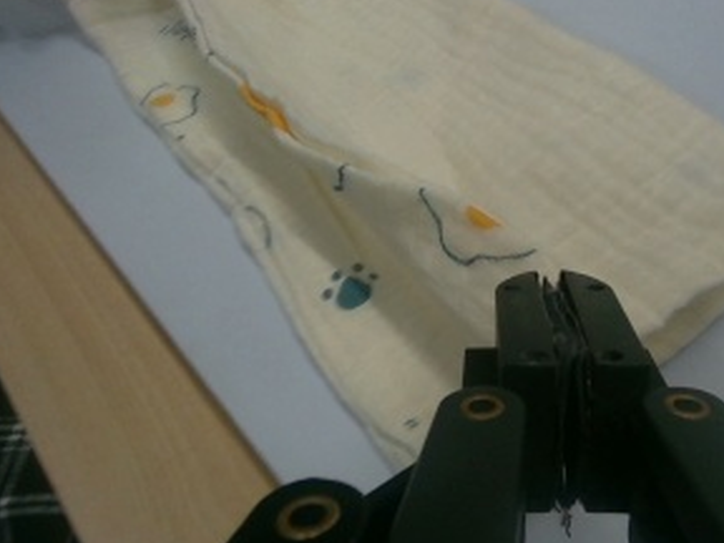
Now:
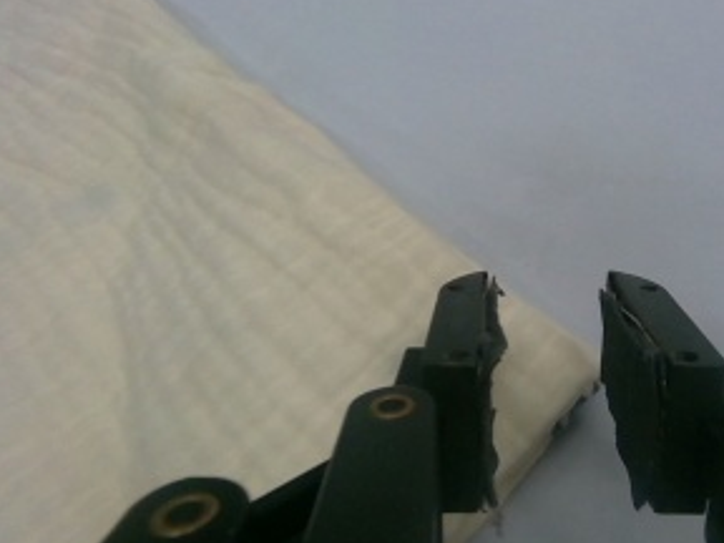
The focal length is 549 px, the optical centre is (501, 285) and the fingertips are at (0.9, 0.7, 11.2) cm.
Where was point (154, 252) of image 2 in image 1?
[470, 109]
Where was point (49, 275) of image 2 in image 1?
[388, 120]
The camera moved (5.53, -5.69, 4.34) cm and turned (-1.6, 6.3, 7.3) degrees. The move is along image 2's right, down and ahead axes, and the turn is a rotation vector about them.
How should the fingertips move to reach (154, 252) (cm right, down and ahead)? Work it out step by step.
Same point in image 1: (470, 109)
Lens distortion: small
With the camera's turn undone = (470, 109) rotated by (1.6, -6.3, -7.3) degrees = (385, 99)
Disparity in x = 385 − 154 = 231 px
Pixels from centre = 385 − 501 = -116 px
Depth = (focal length × move right − pixels from centre × move ahead) ÷ disparity = (549 × 5.53 − (-116) × 4.34) ÷ 231 = (3035.97 − (-503.44)) ÷ 231 = 3539.41 ÷ 231 = 15.3 cm
Right of the camera = (x − centre x) × depth ÷ focal length = (154 − 501) × 15.3 ÷ 549 = -9.7 cm
Down from the camera = (y − centre y) × depth ÷ focal length = (252 − 285) × 15.3 ÷ 549 = -0.9 cm
From the fingertips = (right, down, depth) − fingertips = (-9.7, -0.9, 15.3) − (0.9, 0.7, 11.2) = (-10.6, -1.6, 4.1) cm
Would the fingertips close on that exact spot? no
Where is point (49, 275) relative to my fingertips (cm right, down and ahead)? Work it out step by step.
Same point in image 1: (388, 120)
Lens distortion: small
With the camera's turn undone = (388, 120) rotated by (1.6, -6.3, -7.3) degrees = (300, 118)
Disparity in x = 300 − 49 = 251 px
Pixels from centre = 300 − 501 = -201 px
Depth = (focal length × move right − pixels from centre × move ahead) ÷ disparity = (549 × 5.53 − (-201) × 4.34) ÷ 251 = (3035.97 − (-872.34)) ÷ 251 = 3908.31 ÷ 251 = 15.6 cm
Right of the camera ≈ -13.0 cm
Down from the camera ≈ -0.3 cm
From the fingertips = (right, down, depth) − fingertips = (-13.0, -0.3, 15.6) − (0.9, 0.7, 11.2) = (-13.9, -1.0, 4.4) cm
Would the fingertips close on that exact spot? no
